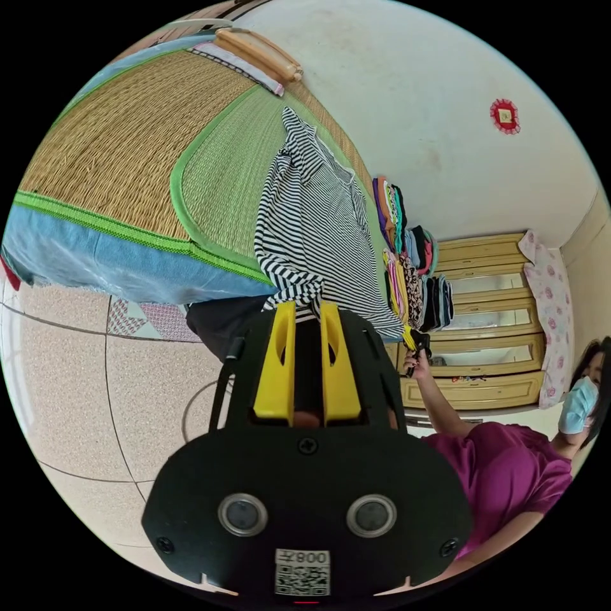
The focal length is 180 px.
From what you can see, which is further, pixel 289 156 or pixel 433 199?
pixel 433 199

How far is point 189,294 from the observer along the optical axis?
1.235 ft

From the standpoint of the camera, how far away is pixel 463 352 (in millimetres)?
1932

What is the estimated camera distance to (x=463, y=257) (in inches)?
78.51

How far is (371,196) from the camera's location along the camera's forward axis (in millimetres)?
1300

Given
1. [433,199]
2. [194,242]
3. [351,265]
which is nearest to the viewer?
[194,242]

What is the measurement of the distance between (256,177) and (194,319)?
548 mm

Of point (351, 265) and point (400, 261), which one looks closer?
point (351, 265)

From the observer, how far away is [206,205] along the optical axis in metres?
0.249

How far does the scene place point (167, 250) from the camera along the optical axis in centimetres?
20.5

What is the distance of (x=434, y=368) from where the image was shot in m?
2.126

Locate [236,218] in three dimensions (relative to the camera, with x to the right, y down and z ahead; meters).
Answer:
(-0.139, -0.176, 0.304)

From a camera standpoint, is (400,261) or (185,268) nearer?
(185,268)

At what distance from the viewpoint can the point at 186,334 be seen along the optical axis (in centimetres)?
87.8

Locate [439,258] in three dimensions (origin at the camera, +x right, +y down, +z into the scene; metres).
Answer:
(2.027, -0.785, 2.245)

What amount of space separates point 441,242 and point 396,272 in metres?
1.969

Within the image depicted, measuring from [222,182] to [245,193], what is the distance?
0.197ft

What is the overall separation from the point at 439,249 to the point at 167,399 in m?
3.553

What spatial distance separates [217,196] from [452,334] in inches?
116.54

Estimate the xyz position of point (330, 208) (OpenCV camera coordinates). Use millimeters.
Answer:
(87, -399, 636)

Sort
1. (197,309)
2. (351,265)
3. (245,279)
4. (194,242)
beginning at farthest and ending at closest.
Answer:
(351,265) → (197,309) → (245,279) → (194,242)

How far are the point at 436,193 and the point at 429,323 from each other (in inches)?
59.11

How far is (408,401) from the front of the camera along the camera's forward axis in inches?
91.03
